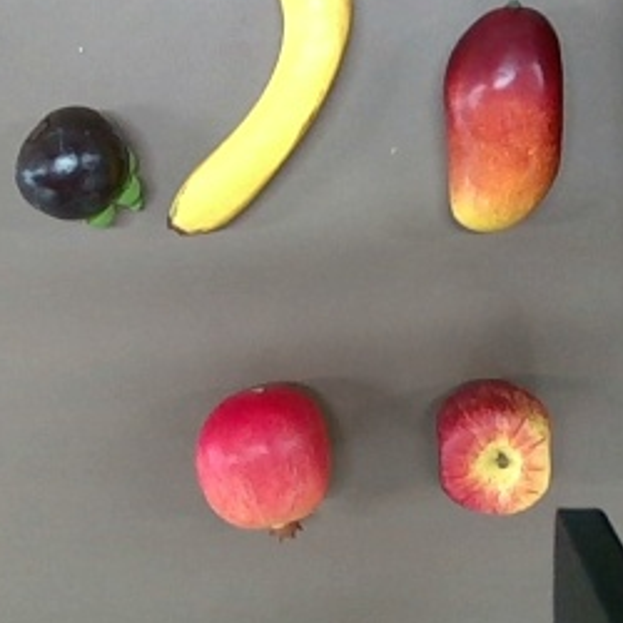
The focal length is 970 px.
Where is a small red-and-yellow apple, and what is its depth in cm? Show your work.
Position in the image: (492, 422)
Edges: (493, 380), (493, 514)
Span in the image = 514 − 380 = 134 px
True span ≈ 7.2 cm
Depth = focal length × true span / span in the image = 970 × 7.2 / 134 = 52.1 cm
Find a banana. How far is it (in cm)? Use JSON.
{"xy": [225, 183], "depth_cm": 53.0}
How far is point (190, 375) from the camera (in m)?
0.580
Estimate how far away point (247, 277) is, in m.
0.570
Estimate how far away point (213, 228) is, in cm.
54.5
